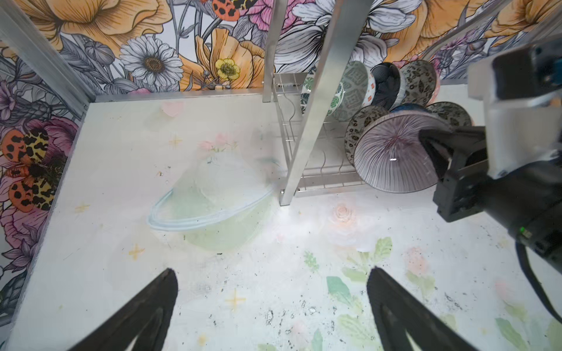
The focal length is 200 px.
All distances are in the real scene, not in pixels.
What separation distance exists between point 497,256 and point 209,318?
54.3 cm

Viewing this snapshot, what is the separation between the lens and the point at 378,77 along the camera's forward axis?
0.468 meters

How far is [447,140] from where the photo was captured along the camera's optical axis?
20.6cm

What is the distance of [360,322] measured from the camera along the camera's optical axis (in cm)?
31.8

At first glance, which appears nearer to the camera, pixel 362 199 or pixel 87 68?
pixel 362 199

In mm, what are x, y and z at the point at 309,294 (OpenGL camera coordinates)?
(59, -196, -330)

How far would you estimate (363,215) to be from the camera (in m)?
0.398

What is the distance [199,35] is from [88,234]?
419 millimetres

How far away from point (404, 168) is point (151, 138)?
1.610 feet

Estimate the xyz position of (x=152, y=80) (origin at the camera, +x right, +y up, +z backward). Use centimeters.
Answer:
(-30.6, 20.8, -49.8)

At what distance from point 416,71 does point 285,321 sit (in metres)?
0.561

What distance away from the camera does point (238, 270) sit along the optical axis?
13.28 inches

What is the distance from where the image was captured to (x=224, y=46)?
1.486ft

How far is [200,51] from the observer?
45.6cm

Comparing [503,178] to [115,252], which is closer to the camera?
[503,178]

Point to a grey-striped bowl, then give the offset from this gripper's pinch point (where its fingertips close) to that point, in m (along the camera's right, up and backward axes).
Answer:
(392, 158), offset (0.173, 0.066, -0.192)

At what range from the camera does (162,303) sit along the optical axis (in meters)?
0.081

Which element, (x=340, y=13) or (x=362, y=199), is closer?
(x=340, y=13)
